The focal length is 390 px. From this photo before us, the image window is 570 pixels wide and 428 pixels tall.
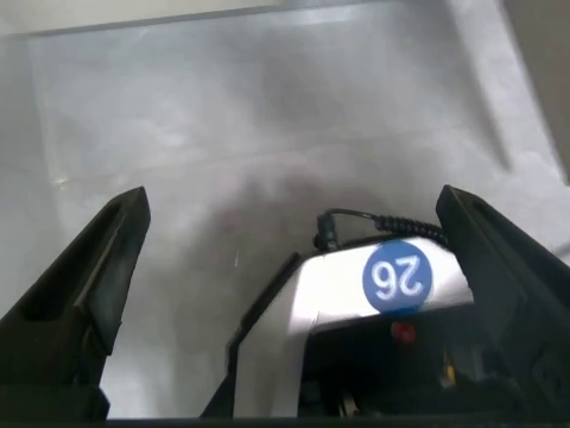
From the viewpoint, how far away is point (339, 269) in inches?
19.10

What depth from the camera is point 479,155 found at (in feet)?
2.612

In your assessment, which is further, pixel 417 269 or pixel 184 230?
pixel 184 230

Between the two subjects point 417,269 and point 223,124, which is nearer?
point 417,269

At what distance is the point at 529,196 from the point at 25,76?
970 mm

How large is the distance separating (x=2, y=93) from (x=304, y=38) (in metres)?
0.505

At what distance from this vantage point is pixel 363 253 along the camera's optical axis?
49.0 cm

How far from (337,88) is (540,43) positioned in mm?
342

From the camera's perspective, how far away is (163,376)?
0.688m

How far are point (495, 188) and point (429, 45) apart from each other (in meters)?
0.314

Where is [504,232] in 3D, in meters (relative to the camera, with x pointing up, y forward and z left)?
(-0.006, 0.121, -0.067)

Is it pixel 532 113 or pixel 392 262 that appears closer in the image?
pixel 392 262

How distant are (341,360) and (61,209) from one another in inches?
20.61

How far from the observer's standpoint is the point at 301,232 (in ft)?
2.375

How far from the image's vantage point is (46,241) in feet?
1.986

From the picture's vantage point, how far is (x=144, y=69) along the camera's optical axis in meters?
0.682

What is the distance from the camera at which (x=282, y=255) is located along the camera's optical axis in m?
0.717

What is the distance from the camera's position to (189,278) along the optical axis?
69.6 centimetres

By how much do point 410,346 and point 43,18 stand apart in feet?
2.253

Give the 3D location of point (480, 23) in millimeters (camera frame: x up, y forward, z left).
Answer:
(379, 789, -387)

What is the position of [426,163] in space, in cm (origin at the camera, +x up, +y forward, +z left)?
(9.9, 77.3, -27.5)
